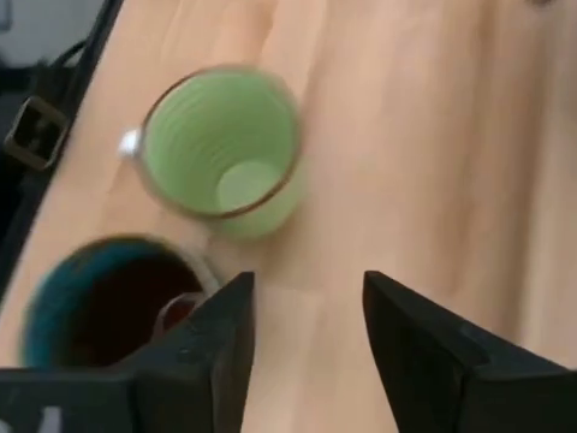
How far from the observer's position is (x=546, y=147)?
255 millimetres

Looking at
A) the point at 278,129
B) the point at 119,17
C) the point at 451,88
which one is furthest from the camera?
the point at 119,17

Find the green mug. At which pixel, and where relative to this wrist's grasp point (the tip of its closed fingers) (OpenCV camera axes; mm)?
[220,152], offset (-57, -66, 172)

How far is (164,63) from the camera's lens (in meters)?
0.346

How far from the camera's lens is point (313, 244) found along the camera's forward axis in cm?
29.3

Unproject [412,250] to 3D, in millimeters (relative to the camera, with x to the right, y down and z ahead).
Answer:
(91, 25, 286)

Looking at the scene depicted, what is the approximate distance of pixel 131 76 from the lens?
34.5 centimetres

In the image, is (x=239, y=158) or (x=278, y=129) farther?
(x=239, y=158)

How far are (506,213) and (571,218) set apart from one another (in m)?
0.047

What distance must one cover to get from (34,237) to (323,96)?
0.266 metres

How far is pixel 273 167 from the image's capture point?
30.2cm

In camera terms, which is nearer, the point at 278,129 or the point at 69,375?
the point at 69,375

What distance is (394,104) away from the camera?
31.8cm

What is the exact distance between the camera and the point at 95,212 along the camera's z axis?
0.312 meters

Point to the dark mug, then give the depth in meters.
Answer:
[118, 300], 0.233 meters

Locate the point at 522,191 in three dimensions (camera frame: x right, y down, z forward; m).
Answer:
(0.171, -0.018, 0.288)

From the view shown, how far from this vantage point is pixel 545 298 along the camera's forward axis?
0.231 metres

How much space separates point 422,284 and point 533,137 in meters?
0.128

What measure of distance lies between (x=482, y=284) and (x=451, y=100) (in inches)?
5.75
